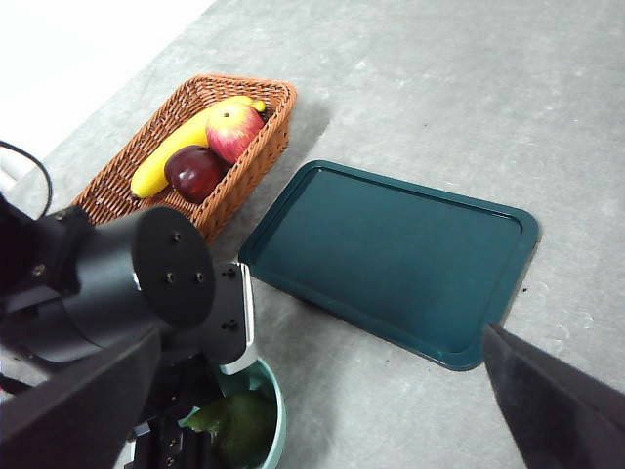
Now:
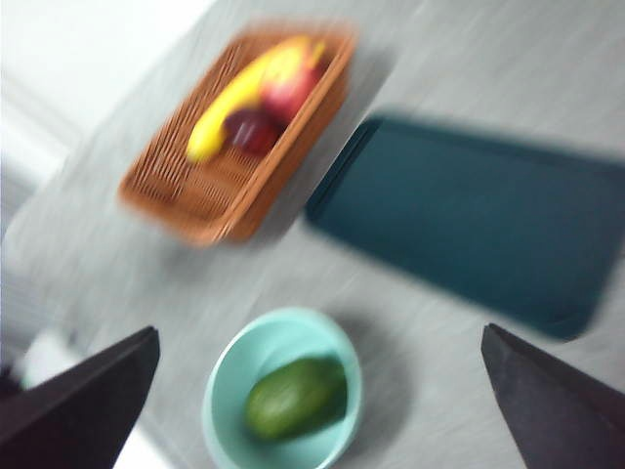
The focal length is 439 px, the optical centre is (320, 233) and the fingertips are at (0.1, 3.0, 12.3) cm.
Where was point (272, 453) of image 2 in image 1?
out of view
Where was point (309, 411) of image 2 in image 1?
[238, 453]
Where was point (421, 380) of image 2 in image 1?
[340, 412]
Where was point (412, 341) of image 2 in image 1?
[333, 375]
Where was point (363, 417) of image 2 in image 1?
[287, 449]
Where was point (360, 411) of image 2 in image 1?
[284, 444]
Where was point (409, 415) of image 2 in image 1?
[330, 445]
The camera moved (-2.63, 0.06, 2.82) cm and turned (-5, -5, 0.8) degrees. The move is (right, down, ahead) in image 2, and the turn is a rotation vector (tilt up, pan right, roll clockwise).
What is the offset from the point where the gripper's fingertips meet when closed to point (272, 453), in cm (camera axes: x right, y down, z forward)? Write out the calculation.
Match in image 1: out of view, so can't triangulate
Depth by eye ≈ 32.6 cm
Right of the camera = (x - centre x) · depth / focal length = (272 - 320) · 32.6 / 439 = -3.6 cm
Down from the camera = (y - centre y) · depth / focal length = (453 - 233) · 32.6 / 439 = 16.3 cm
From the fingertips = (right, down, depth) - fingertips = (-3.6, 16.3, 32.6) - (0.1, 3.0, 12.3) = (-3.7, 13.3, 20.3) cm
Is that point where the fingertips would close? no
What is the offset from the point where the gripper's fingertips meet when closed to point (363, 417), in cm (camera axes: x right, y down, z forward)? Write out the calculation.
Match in image 1: (287, 449)
Lens distortion: small
With the camera's turn undone = (287, 449) rotated by (5, 5, -0.8) degrees = (329, 403)
Parallax in x = 329 - 363 = -34 px
Pixels from centre = 329 - 320 = 9 px
Depth = (focal length · move right - pixels from centre · move ahead) / parallax = (439 · (-2.63) - 9 · 2.82) / (-34) = (-1154.57 - 25.38) / (-34) = -1179.95 / (-34) = 34.7 cm
Right of the camera = (x - centre x) · depth / focal length = (363 - 320) · 34.7 / 439 = 3.4 cm
Down from the camera = (y - centre y) · depth / focal length = (417 - 233) · 34.7 / 439 = 14.5 cm
From the fingertips = (right, down, depth) - fingertips = (3.4, 14.5, 34.7) - (0.1, 3.0, 12.3) = (3.3, 11.5, 22.4) cm
Is that point where the fingertips would close? no
